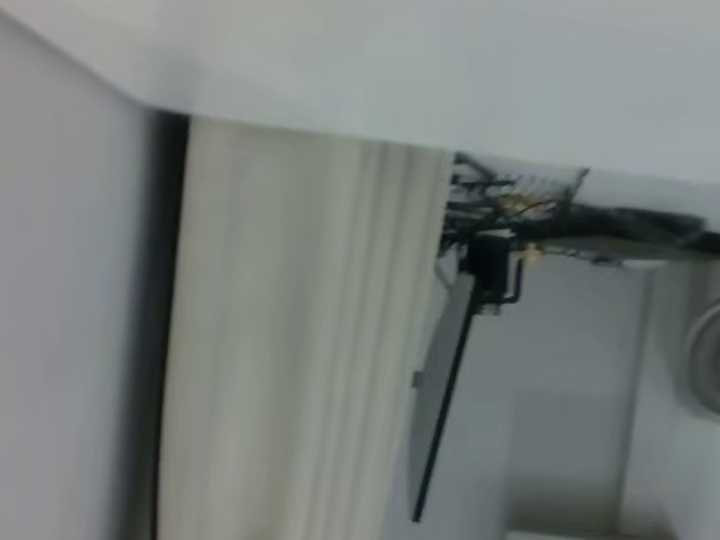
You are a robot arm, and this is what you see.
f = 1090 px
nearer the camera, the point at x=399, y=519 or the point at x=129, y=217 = the point at x=129, y=217
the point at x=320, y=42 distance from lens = 47 cm
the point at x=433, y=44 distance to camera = 45 cm
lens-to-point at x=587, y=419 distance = 299 cm
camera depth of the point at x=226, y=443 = 72 cm
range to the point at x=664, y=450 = 296 cm
